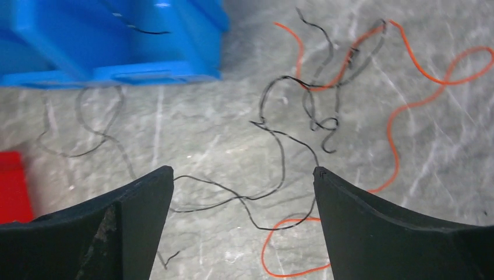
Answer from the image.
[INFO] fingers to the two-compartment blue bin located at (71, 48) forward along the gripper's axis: 15 cm.
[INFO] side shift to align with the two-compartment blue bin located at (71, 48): Left by 18 cm.
